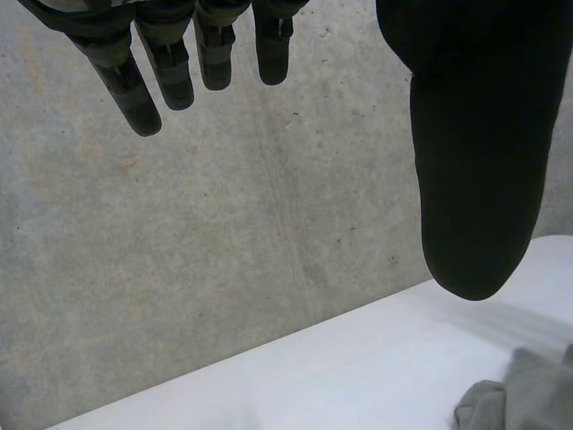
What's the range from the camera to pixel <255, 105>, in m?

Approx. 0.675 m.

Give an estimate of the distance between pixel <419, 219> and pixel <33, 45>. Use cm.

Approx. 79.9 cm.

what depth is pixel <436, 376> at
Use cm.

Approx. 46.4 cm.

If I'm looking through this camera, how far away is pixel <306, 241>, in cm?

Approx. 71.8 cm.

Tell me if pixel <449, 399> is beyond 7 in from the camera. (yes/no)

Yes.

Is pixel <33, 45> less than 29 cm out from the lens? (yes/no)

No.

